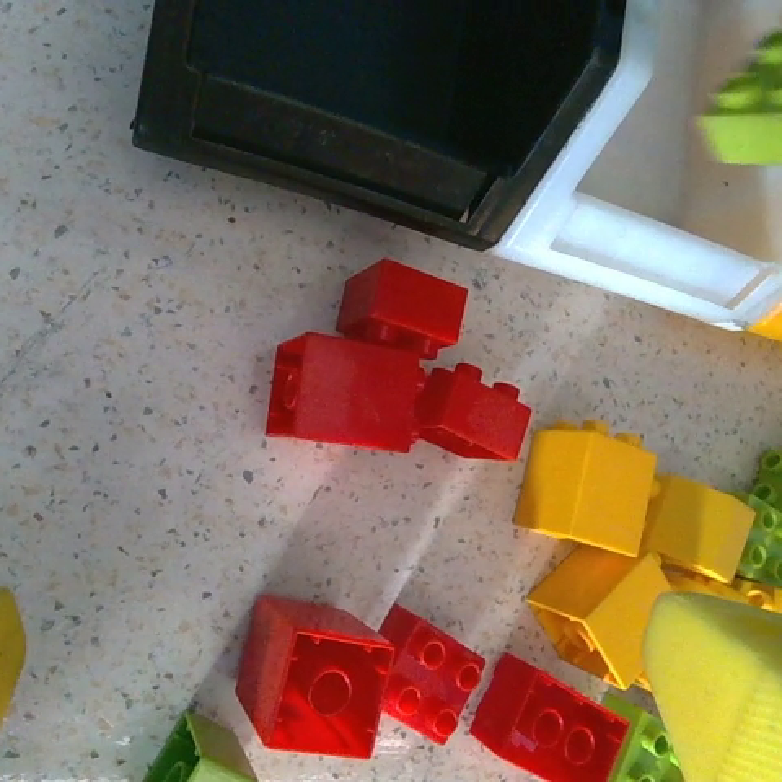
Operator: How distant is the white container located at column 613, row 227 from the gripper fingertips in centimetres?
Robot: 17.8 cm
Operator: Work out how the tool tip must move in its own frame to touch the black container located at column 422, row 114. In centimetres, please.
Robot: Right: 3.3 cm, up: 5.7 cm, forward: 19.1 cm
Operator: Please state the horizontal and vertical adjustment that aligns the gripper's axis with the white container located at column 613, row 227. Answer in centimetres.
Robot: Right: 9.4 cm, up: 2.5 cm
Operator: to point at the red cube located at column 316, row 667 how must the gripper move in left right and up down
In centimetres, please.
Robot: Left: 0.4 cm, down: 7.4 cm
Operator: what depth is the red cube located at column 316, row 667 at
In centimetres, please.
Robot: 17.4 cm
